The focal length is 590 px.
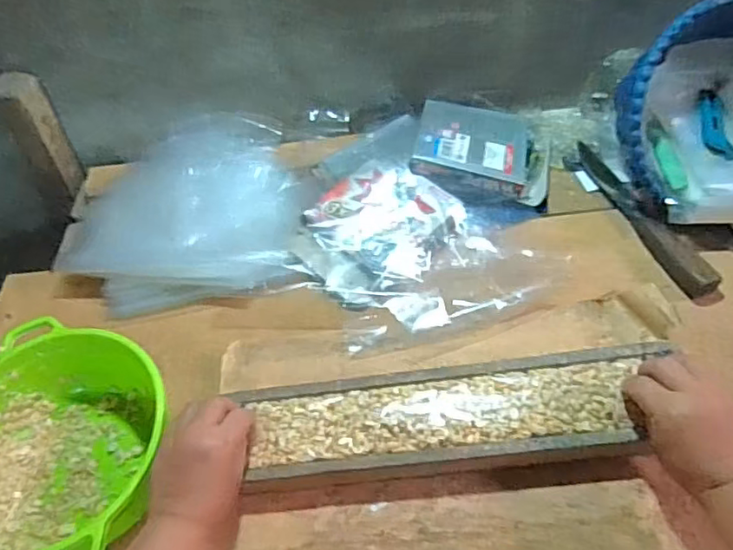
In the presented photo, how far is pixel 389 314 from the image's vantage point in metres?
0.631

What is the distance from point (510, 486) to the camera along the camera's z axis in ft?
1.695

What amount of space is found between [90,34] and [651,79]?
674 millimetres

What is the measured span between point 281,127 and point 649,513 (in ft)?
2.006

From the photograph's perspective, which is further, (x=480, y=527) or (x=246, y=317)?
(x=246, y=317)

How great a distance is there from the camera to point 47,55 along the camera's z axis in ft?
2.360

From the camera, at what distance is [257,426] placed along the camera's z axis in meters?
0.541

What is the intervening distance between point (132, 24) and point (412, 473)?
0.592m

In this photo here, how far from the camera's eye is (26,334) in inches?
22.70

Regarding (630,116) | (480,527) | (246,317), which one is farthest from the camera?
(630,116)

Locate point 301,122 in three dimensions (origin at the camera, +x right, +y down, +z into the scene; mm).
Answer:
(-89, -208, 804)

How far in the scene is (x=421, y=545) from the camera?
50.8 centimetres

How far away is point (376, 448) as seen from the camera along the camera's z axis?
1.719ft

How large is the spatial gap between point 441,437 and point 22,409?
0.428 metres

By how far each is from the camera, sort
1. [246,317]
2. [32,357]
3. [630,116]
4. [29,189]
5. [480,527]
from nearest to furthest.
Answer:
[480,527], [32,357], [246,317], [630,116], [29,189]

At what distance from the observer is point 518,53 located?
0.712 meters

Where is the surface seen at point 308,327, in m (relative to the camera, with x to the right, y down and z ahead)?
(-0.064, 0.057, 0.644)

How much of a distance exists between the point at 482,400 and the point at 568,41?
447mm

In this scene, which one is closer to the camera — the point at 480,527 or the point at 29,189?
the point at 480,527

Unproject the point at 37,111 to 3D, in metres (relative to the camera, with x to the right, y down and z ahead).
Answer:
(-0.428, -0.213, 0.755)

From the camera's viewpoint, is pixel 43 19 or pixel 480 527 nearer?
pixel 480 527

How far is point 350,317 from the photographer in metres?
0.639

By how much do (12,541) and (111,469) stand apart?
99 millimetres
